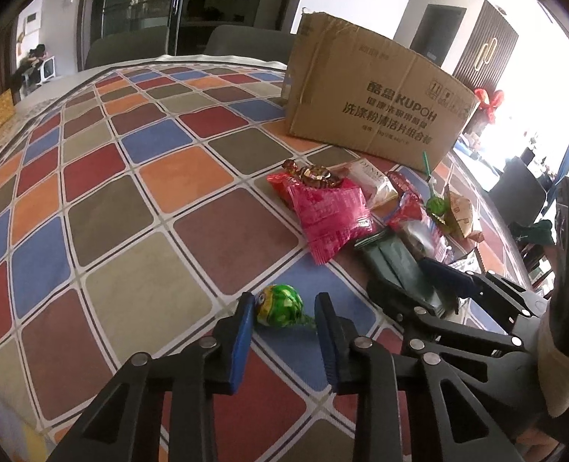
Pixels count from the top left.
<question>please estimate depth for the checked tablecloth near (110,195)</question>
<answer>15.1 cm</answer>
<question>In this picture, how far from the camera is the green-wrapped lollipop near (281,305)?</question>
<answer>11.1 cm</answer>
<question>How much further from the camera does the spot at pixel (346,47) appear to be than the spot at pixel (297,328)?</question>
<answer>3.8 cm</answer>
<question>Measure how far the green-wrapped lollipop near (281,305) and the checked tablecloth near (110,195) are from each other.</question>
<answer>16.2 cm</answer>
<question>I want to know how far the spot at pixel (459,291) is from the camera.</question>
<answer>13.2 cm</answer>
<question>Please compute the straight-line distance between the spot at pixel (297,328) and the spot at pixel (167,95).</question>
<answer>36.7 cm</answer>
